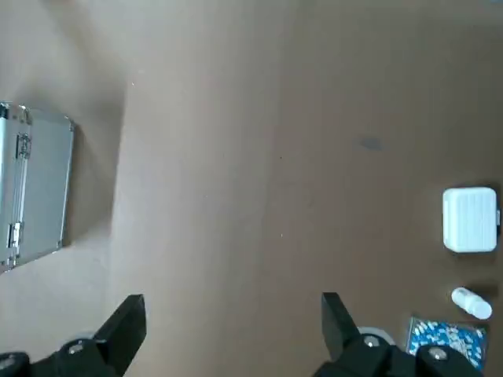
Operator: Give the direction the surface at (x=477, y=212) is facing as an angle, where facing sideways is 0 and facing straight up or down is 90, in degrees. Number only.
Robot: 88
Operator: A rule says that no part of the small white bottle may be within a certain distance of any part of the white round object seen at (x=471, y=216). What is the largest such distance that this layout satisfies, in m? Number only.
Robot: 0.073
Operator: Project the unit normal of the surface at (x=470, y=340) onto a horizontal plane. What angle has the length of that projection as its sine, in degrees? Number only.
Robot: 4
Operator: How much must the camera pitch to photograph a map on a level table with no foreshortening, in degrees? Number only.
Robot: 4
